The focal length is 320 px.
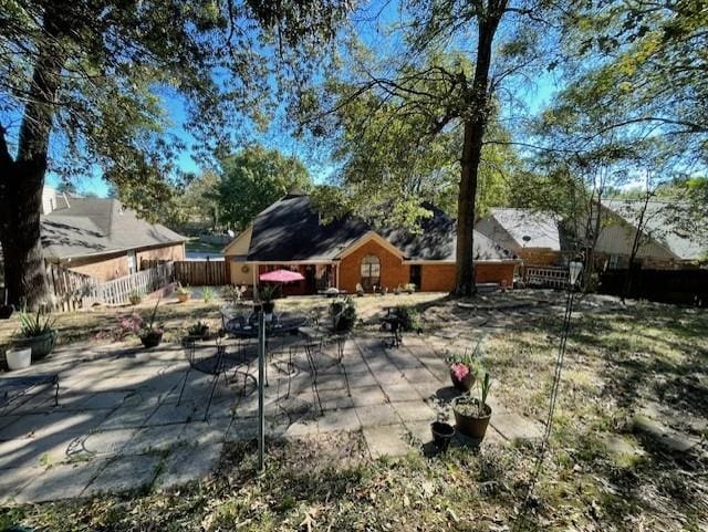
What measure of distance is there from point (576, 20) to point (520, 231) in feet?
76.8

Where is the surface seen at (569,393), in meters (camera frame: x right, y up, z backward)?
(3.23, -1.91, -4.74)

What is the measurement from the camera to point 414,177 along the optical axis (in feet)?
41.1

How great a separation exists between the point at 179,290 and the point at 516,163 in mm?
16257

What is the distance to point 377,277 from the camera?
57.1 feet

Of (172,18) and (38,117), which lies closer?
(172,18)

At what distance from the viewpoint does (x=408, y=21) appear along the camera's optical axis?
338 inches

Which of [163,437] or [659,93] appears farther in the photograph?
[659,93]

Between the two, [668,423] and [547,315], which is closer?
[668,423]

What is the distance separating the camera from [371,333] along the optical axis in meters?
7.41

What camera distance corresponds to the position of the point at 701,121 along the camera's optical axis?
342 inches

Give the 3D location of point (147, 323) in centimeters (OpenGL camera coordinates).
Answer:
(-539, -150, -825)

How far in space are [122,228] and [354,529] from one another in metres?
22.9

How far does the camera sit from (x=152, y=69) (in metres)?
5.75

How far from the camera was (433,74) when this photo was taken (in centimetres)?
1014

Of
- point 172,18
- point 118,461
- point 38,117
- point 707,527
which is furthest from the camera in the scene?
point 38,117

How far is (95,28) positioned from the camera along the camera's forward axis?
466cm

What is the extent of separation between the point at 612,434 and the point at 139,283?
19565mm

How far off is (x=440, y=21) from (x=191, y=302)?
40.8 feet

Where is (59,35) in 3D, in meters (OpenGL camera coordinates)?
(-4.94, 3.85, -5.29)

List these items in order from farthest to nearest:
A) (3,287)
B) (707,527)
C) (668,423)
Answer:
(3,287), (668,423), (707,527)

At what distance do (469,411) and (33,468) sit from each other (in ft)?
14.9

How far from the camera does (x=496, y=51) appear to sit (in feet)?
35.0
